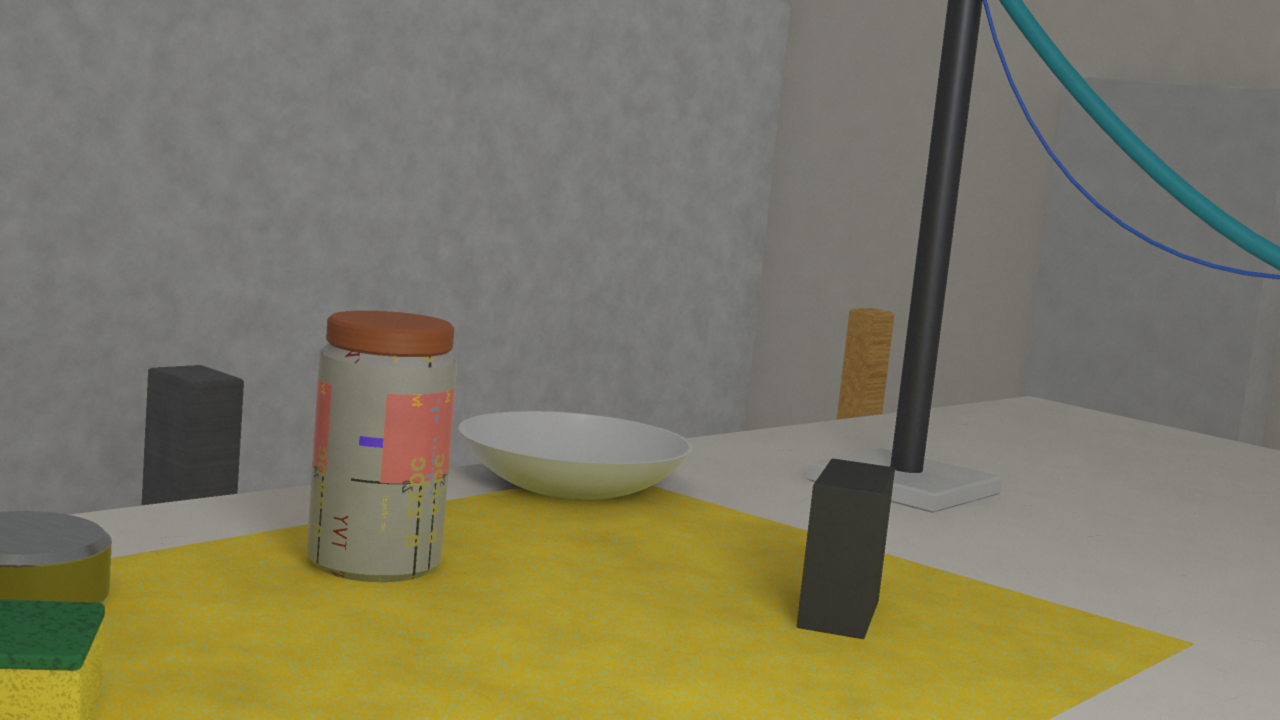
How much is the distance from the bowl @ (574,446) to the surface at (190,703), in cm?

53.8

The surface at (489,200) to the jar @ (381,445), how far, in cm?

296.4

is the surface at (643,135) further away than 800 centimetres from cam

no

Check if the jar @ (381,445) is closer to camera than the bowl @ (574,446).

yes

how far away is the surface at (1006,49) from the surface at (309,557)
Use cm.

327.1

depth from camera for the surface at (1006,49)
Use cm.

386.1

Is it the box @ (845,548) or the surface at (489,200) that's farther from the camera?

surface at (489,200)

